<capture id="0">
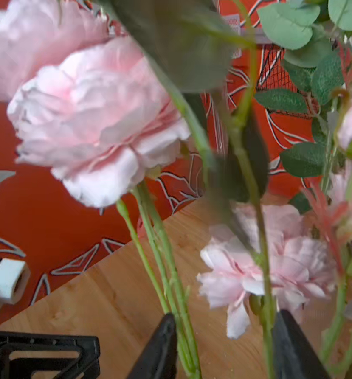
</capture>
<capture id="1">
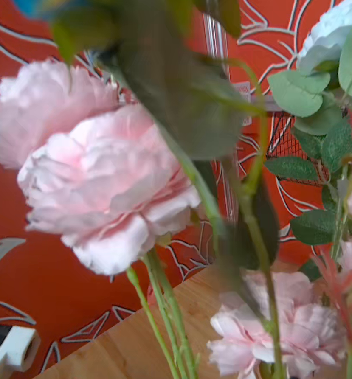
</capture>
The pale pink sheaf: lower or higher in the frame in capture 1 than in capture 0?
lower
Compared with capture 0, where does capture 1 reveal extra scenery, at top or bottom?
top
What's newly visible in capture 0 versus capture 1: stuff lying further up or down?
down
